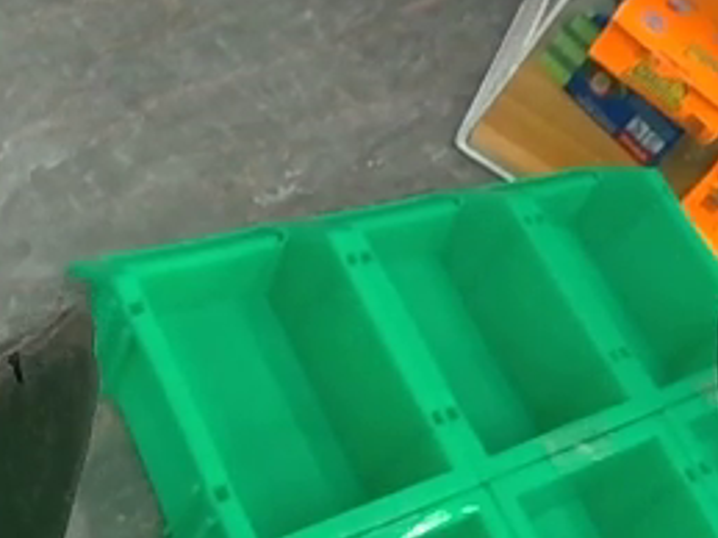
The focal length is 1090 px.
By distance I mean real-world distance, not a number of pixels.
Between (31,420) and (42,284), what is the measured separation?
441 mm

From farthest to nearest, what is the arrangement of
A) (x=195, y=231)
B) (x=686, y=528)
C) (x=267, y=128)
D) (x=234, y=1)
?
(x=234, y=1), (x=267, y=128), (x=195, y=231), (x=686, y=528)

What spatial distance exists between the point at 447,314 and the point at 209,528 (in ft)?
0.79

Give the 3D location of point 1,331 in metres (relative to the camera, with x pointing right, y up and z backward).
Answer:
(-0.169, -0.029, -0.530)

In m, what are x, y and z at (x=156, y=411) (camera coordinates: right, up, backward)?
(-0.087, -0.061, -0.483)

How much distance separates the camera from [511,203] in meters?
0.60

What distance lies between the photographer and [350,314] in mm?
533

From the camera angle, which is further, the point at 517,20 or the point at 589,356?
the point at 517,20

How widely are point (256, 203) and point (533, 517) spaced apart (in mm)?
234

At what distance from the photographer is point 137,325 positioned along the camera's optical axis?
0.47 meters

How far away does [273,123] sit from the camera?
680 millimetres

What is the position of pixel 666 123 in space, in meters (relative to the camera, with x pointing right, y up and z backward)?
(0.218, 0.103, -0.752)

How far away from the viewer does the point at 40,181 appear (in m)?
0.59

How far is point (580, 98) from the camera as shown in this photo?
794 millimetres

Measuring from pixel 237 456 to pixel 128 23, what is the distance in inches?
11.50

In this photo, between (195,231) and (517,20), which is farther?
(517,20)

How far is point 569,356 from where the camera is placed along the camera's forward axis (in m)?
0.59

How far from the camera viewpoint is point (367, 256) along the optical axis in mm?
542

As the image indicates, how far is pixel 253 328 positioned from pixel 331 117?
0.18 meters

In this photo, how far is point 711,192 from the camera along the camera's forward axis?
744mm

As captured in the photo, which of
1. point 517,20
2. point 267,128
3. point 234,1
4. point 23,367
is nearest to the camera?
point 23,367

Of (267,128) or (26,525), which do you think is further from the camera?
(267,128)

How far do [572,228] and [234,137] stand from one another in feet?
0.74
